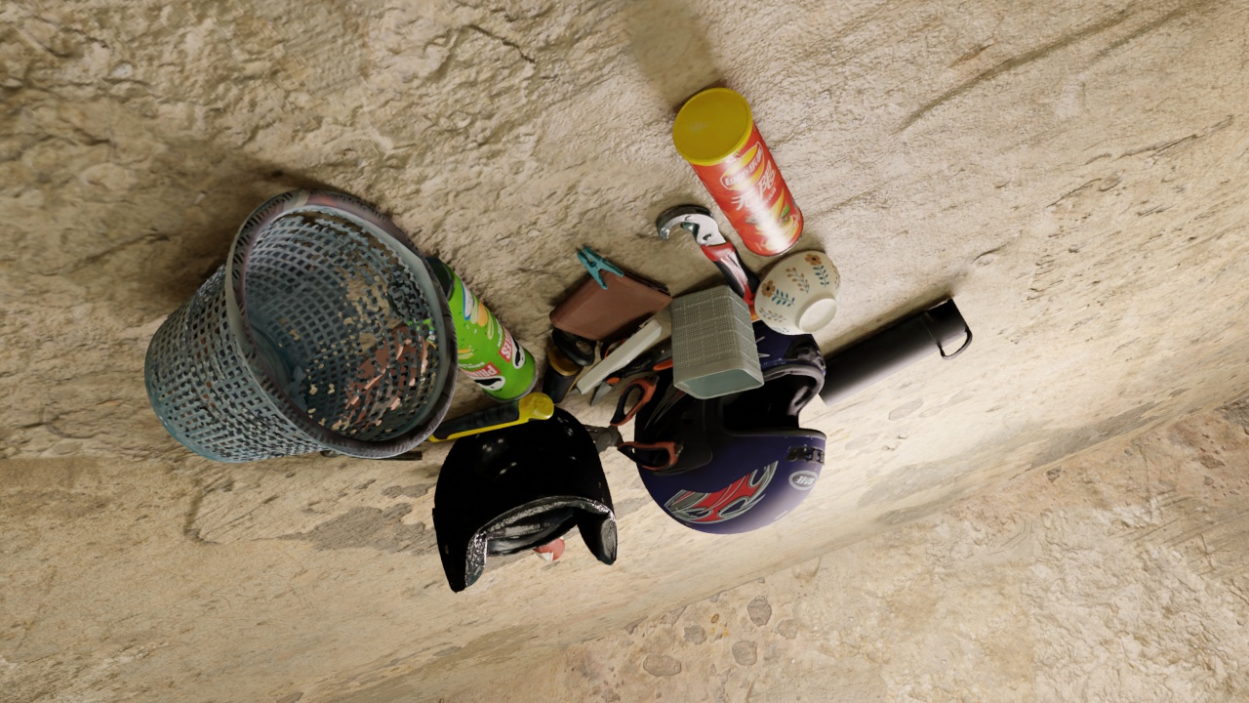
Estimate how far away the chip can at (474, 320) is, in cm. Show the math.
Opposite edges: (427, 260), (536, 379)
Physical span parallel to the image plane: about 17.1 cm
Apparent span = sqrt((536 - 427)^2 + (379 - 260)^2) = 161 px
Focal length: about 900 px
Distance = focal length * physical span / apparent span = 900 * 17.1 / 161 = 95.6 cm
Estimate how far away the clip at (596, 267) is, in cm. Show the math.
Opposite edges: (576, 250), (607, 286)
Physical span parallel to the image plane: about 5.0 cm
Apparent span = sqrt((607 - 576)^2 + (286 - 250)^2) = 48 px
Distance = focal length * physical span / apparent span = 900 * 5.0 / 48 = 93.8 cm
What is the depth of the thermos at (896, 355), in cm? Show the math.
Opposite edges: (819, 392), (971, 332)
Physical span parallel to the image plane: about 25.1 cm
Apparent span = sqrt((971 - 819)^2 + (392 - 332)^2) = 163 px
Distance = focal length * physical span / apparent span = 900 * 25.1 / 163 = 138.6 cm
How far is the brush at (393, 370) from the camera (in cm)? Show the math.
Opposite edges: (432, 334), (340, 433)
Physical span parallel to the image plane: about 14.4 cm
Apparent span = sqrt((432 - 340)^2 + (433 - 334)^2) = 135 px
Distance = focal length * physical span / apparent span = 900 * 14.4 / 135 = 96.0 cm
